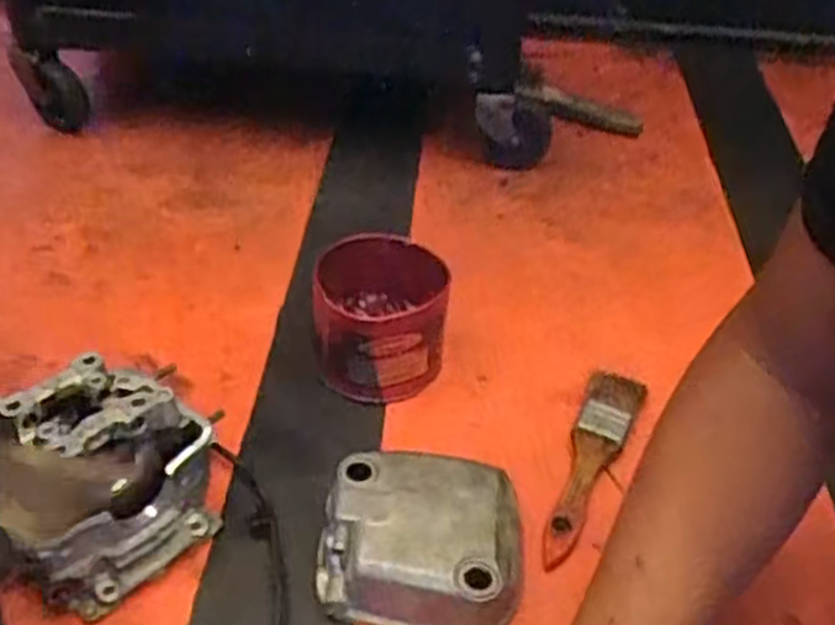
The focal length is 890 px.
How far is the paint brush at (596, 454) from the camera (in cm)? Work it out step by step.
Edges: (617, 373), (549, 571)
Physical size parallel to the image plane ≈ 14.1 cm
Size in the image = √((617 − 549)² + (571 − 373)²) = 209 px
Distance from the camera = focal length × physical size ÷ size in the image = 890 × 14.1 ÷ 209 = 60.0 cm
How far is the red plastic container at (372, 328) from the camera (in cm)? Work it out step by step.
Edges: (381, 233), (381, 405)
Physical size parallel to the image plane ≈ 12.7 cm
Size in the image = 405 − 233 = 172 px
Distance from the camera = focal length × physical size ÷ size in the image = 890 × 12.7 ÷ 172 = 65.7 cm
